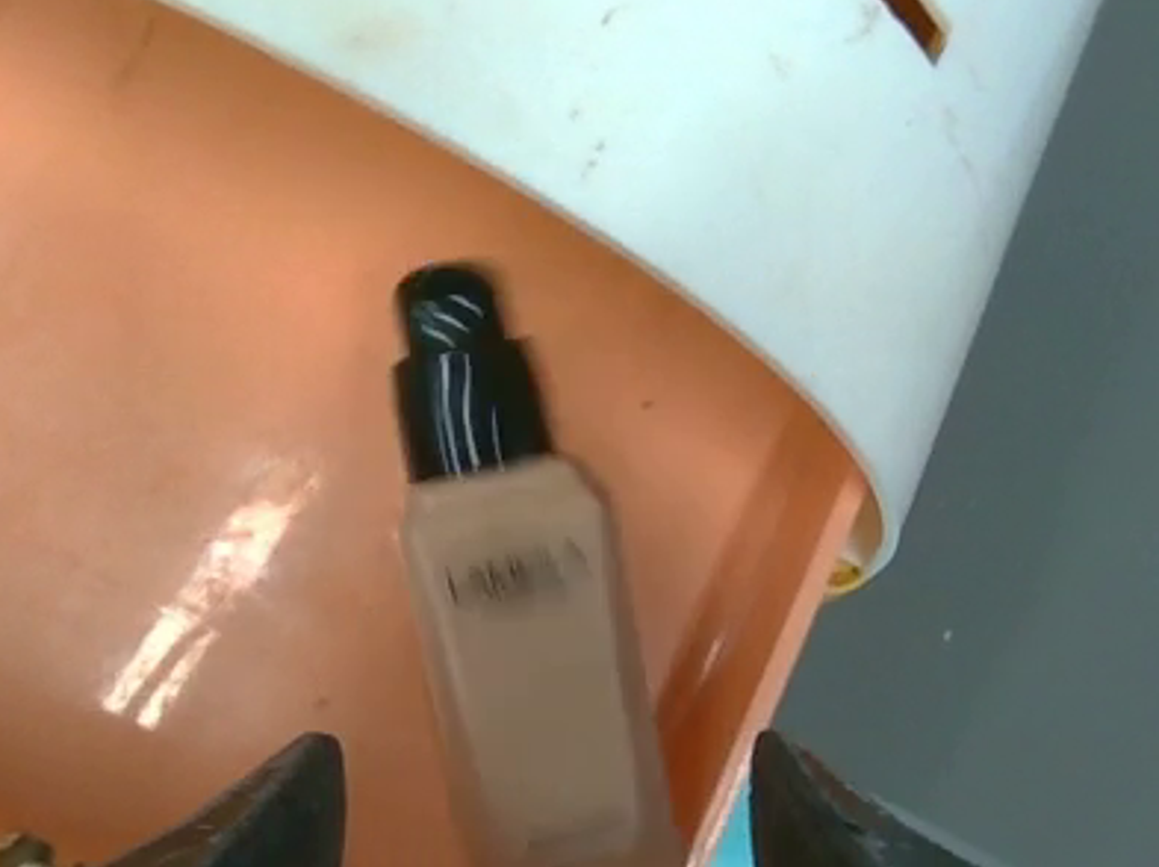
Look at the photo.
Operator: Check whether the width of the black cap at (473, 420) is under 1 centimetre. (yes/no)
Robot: No.
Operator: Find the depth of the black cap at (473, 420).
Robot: 18.9 centimetres.
